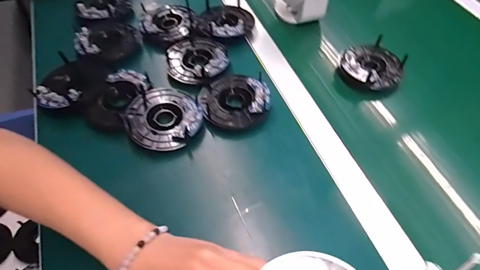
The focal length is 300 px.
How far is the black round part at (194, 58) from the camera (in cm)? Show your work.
Endpoints: (166, 61), (229, 61)
Real size ≈ 10.1 cm
Size in the image = 229 - 166 = 63 px
Distance from the camera = focal length × real size / size in the image = 300 × 10.1 / 63 = 48.1 cm
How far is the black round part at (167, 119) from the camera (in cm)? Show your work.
Endpoints: (122, 117), (203, 117)
Real size ≈ 11.2 cm
Size in the image = 203 - 122 = 81 px
Distance from the camera = focal length × real size / size in the image = 300 × 11.2 / 81 = 41.5 cm
